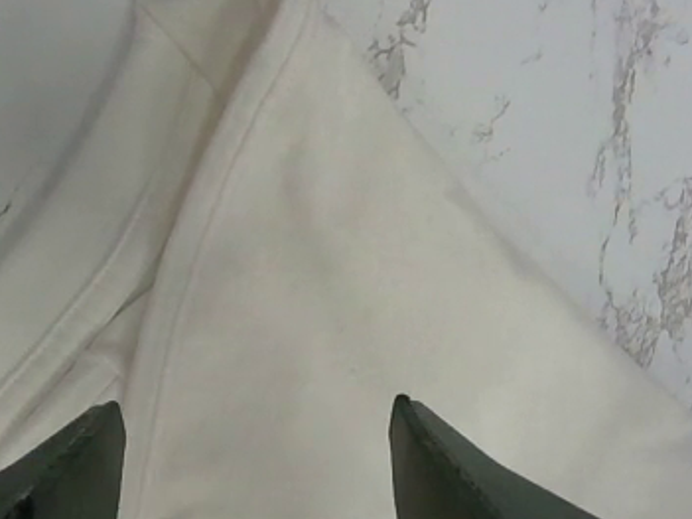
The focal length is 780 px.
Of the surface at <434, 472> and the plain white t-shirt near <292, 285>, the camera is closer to the surface at <434, 472>.
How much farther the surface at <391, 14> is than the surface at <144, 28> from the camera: 0.043 m.
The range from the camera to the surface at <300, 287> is 0.209 m.
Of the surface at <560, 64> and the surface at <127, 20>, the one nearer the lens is the surface at <127, 20>.
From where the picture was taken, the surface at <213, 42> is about 0.197 m away.
